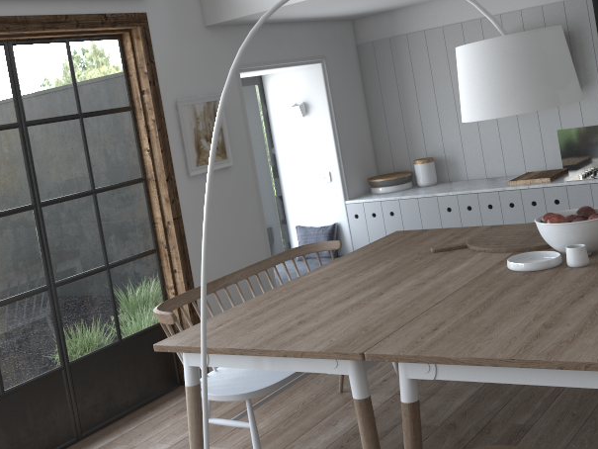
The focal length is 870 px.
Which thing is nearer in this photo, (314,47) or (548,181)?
(548,181)

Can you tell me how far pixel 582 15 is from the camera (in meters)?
6.06

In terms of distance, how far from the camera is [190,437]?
3.45m

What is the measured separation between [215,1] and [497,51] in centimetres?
268

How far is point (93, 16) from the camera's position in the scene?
15.4ft

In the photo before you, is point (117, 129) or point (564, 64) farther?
point (117, 129)

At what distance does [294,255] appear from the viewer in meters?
4.67

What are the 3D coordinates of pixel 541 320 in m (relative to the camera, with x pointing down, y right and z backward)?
(0.30, 0.77, -2.90)

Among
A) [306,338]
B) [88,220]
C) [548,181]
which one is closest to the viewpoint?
[306,338]

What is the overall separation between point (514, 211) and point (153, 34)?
2718 millimetres

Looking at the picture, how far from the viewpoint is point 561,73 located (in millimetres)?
3180

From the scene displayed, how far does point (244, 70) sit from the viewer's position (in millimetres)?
5831

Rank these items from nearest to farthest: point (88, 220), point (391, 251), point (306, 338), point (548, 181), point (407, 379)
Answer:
point (407, 379) < point (306, 338) < point (391, 251) < point (88, 220) < point (548, 181)

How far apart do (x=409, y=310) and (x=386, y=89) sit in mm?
3977

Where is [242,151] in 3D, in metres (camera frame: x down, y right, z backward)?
(-0.48, -0.37, -5.76)

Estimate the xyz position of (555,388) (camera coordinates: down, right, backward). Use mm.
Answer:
(778, 1231, -4398)

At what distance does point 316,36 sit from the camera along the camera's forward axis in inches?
259

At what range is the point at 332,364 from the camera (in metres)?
3.02

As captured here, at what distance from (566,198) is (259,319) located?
10.0ft

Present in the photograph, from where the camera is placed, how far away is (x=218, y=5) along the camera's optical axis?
5.40 metres

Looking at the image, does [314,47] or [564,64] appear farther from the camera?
[314,47]

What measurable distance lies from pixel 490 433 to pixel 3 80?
2903 mm

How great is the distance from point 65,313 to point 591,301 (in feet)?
9.07
